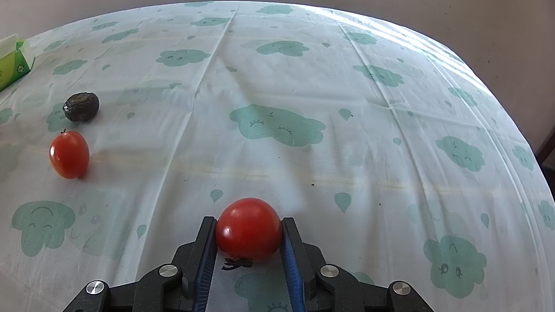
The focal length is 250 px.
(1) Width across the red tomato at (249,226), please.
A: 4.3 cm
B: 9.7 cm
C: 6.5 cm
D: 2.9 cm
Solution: D
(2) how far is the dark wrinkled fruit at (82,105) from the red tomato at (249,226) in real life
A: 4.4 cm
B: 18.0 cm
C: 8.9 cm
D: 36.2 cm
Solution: B
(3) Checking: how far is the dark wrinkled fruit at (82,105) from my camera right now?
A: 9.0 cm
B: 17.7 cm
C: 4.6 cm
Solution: B
